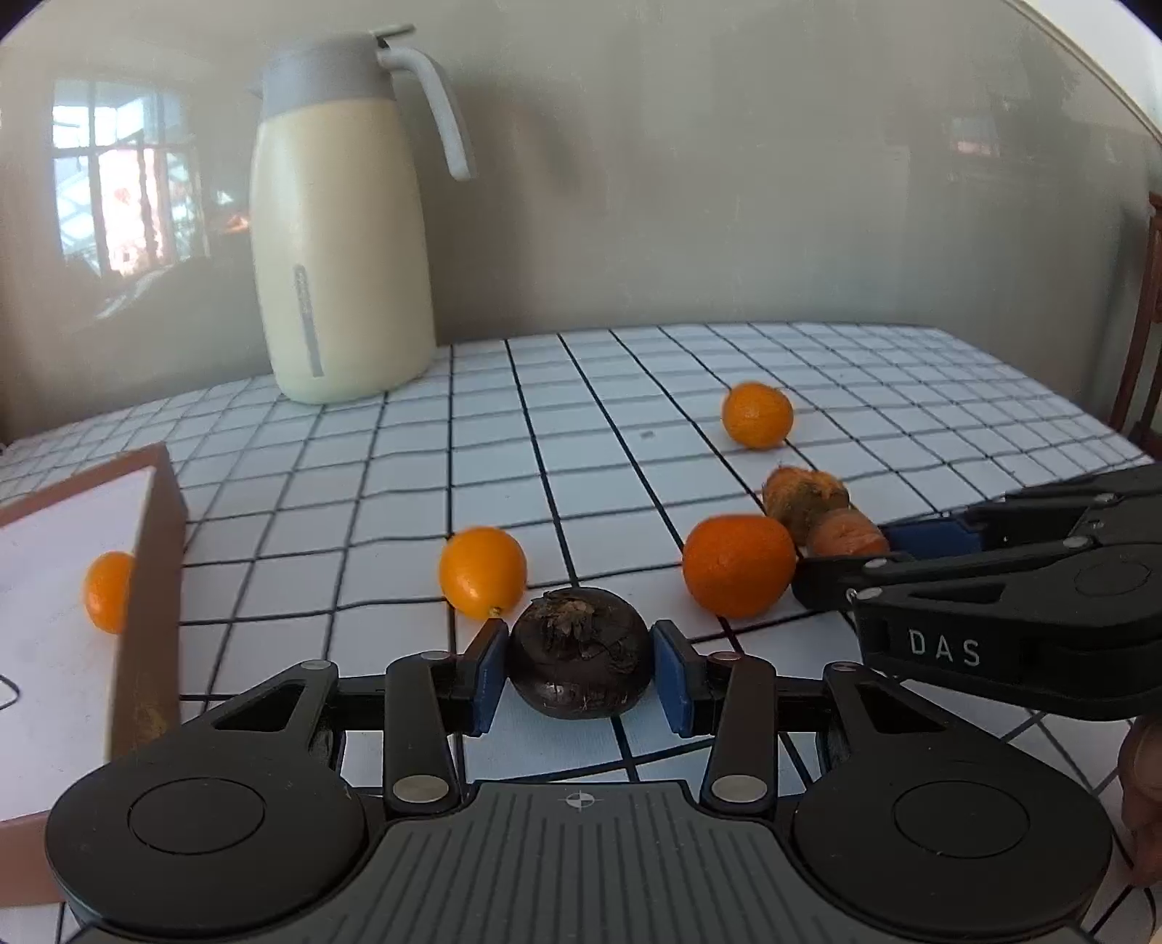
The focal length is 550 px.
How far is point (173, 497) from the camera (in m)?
0.225
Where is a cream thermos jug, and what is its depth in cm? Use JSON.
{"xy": [336, 221], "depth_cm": 29.9}
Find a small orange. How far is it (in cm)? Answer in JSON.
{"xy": [740, 562], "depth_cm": 17.4}
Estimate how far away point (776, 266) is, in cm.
51.6
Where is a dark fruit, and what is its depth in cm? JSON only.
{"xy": [579, 657], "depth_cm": 13.2}
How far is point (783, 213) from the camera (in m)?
0.485
